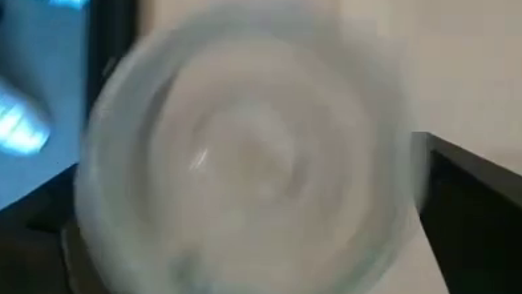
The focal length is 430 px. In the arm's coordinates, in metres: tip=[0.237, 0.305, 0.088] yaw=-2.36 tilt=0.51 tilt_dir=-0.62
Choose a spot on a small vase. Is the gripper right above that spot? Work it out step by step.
Small vase: pixel (243, 164)
Where the gripper would land: (289, 151)
Offset right in the picture ≈ -0.021 m
Offset up in the picture ≈ -0.006 m
Picture right, in the arm's axes = (cos(yaw), sin(yaw)) = (cos(-2.36), sin(-2.36)) = (-0.710, -0.704)
Picture up, in the arm's axes = (-sin(yaw), cos(yaw)) = (0.704, -0.710)
Move = offset right × picture right + offset up × picture up = -0.021 × (-0.710, -0.704) + (-0.006) × (0.704, -0.710) = (0.011, 0.019) m
Target = tip + move = (0.237, 0.305) + (0.011, 0.019) = (0.248, 0.324) m
Length of the move = √(0.011² + 0.019²) = 0.022 m
Lined up (within 0.02 m)? 0.022 ≥ 0.02, so no
